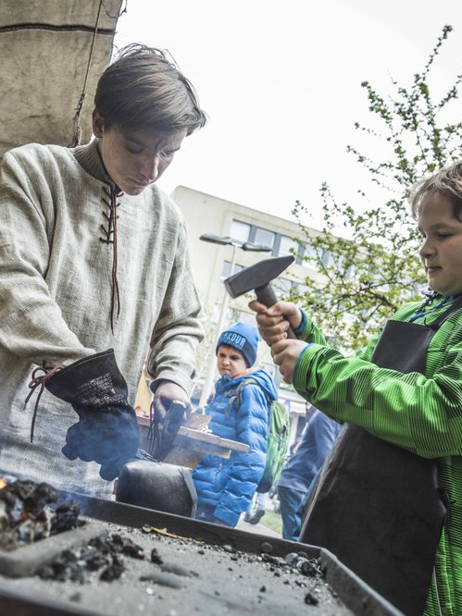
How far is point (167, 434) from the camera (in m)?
2.084
